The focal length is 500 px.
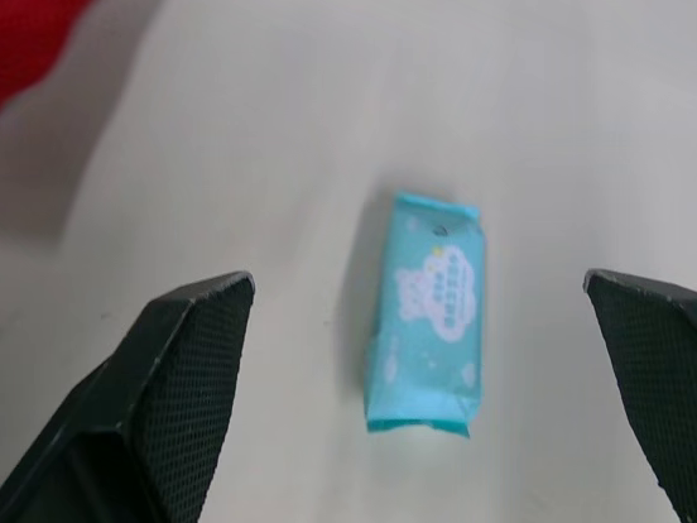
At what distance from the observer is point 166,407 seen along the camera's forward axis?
2.54 inches

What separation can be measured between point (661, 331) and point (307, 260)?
0.529 ft

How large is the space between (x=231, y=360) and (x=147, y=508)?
0.030 metres

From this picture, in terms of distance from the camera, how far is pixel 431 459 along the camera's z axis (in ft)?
0.637

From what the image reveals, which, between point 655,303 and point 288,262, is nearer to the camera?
point 655,303

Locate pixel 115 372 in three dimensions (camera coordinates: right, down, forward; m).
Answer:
(-0.030, 0.014, 0.063)

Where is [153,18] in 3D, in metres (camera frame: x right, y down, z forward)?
(-0.101, -0.126, 0.255)

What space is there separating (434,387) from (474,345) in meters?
0.025

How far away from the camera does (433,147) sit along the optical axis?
0.258 metres

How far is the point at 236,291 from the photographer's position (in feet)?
0.309

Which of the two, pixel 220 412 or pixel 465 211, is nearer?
pixel 220 412

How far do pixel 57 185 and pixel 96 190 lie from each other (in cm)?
1.6

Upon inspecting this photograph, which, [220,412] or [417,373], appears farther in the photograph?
[417,373]

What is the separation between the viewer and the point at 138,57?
24.5cm

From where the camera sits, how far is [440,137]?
0.857ft

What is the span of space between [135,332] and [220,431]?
0.077ft

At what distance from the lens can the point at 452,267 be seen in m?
0.218

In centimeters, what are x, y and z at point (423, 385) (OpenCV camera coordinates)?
(3.0, 5.0, 19.6)

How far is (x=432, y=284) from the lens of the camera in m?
0.213

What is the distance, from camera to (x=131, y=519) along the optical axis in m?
0.061
